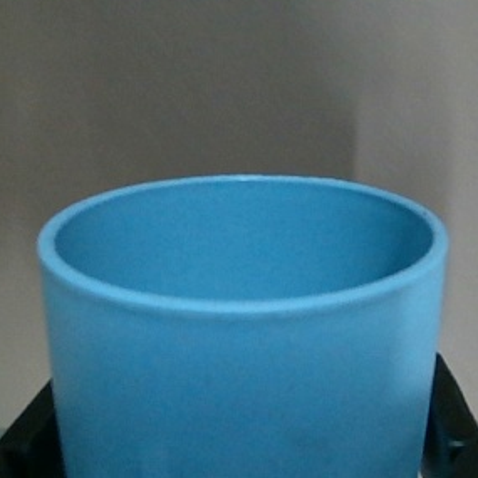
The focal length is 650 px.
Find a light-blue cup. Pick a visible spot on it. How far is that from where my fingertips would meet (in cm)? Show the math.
Where the fingertips would meet: at (256, 401), depth ≈ 16.4 cm
Light-blue cup: at (245, 322), depth ≈ 9.3 cm
Ahead = object depth - fingertip depth = 9.3 - 16.4 = -7.1 cm
Right of the fingertips ≈ 0.3 cm
Down from the fingertips ≈ -3.7 cm
Straight-line distance = √(ahead² + right² + down²) = √((-7.1)² + 0.3² + (-3.7)²) = 8.0 cm
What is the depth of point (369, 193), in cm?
15.3
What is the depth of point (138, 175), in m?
0.18
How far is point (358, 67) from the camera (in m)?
0.18
